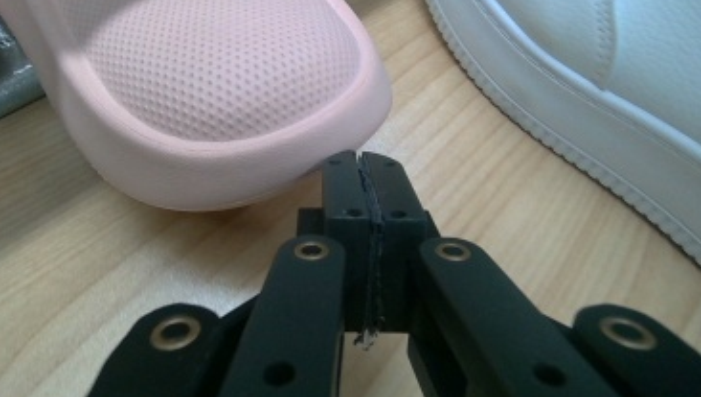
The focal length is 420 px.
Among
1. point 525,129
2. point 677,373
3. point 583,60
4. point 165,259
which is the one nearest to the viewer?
point 677,373

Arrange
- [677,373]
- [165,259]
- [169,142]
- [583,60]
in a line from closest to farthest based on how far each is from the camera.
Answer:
[677,373] → [169,142] → [165,259] → [583,60]

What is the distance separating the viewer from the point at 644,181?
0.151 metres

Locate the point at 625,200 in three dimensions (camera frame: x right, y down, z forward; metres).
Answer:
(0.104, 0.001, 0.161)

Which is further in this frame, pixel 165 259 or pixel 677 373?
pixel 165 259

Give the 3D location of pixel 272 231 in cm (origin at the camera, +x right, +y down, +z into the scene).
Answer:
(-2.5, 1.0, 13.3)

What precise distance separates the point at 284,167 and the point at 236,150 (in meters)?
0.011

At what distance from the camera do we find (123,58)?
0.282 feet

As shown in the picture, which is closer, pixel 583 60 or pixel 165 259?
pixel 165 259

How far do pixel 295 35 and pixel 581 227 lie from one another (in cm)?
12.4

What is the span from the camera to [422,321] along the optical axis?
7.7cm

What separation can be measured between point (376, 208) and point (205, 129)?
0.038m

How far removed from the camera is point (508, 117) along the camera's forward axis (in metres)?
0.176

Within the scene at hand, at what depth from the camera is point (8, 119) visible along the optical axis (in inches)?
5.29

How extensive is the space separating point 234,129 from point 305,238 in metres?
0.027

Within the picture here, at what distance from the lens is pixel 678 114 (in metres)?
0.132

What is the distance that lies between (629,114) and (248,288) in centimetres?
13.6

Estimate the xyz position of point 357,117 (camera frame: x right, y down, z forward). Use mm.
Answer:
(1, -19, 97)

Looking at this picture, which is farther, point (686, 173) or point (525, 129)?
point (525, 129)

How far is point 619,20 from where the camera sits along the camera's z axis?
136 mm

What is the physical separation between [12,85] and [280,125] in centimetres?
10.9

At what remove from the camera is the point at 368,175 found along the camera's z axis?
95 mm

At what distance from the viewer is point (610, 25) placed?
13.7cm
